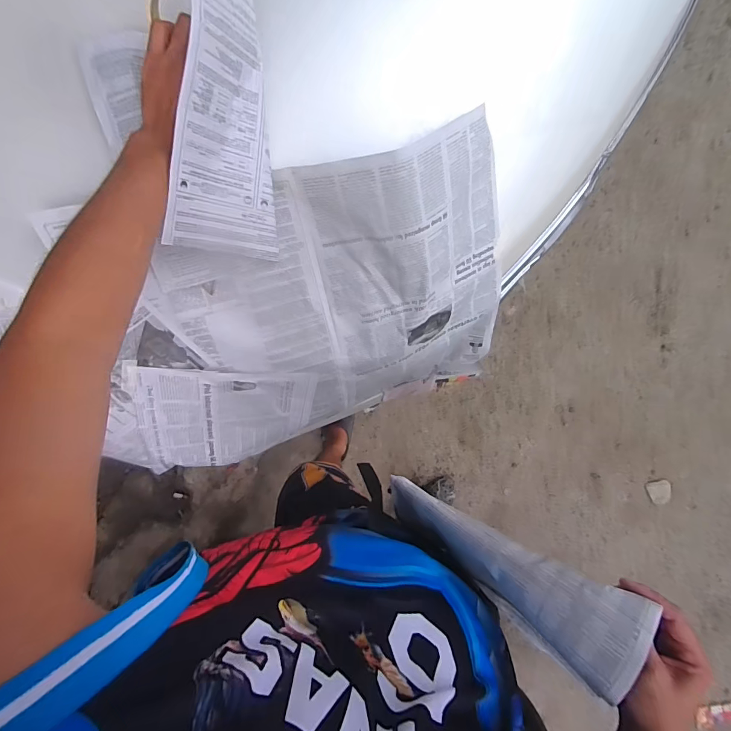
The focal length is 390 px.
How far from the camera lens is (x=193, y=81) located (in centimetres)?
37.7

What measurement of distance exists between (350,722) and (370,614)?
12.7 cm

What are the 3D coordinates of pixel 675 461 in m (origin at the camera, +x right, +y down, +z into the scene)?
(1.090, 0.339, 1.378)

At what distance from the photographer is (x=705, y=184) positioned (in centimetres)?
126.9

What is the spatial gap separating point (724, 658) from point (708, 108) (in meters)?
1.94

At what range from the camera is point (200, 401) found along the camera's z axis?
598 millimetres

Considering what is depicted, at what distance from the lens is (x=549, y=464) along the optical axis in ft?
4.57

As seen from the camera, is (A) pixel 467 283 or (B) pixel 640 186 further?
(B) pixel 640 186

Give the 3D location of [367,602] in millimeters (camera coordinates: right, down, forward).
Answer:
(2, 214, 354)

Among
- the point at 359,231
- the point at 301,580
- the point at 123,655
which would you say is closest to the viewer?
the point at 123,655

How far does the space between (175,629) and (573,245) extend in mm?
1459

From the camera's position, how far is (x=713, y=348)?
1.36 m

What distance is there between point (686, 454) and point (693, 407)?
0.17 meters

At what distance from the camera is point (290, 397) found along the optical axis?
643mm

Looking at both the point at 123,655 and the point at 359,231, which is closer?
the point at 123,655

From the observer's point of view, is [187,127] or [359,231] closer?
[187,127]

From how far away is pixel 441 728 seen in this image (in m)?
0.27

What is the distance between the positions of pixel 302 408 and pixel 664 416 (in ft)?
4.43

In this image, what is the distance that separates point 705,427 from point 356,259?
4.992ft

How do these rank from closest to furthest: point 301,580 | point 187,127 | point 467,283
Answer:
point 301,580, point 187,127, point 467,283

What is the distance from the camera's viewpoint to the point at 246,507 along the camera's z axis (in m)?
1.39

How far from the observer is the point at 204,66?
0.38 m

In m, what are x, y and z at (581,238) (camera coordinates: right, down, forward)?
(0.715, -0.420, 1.294)
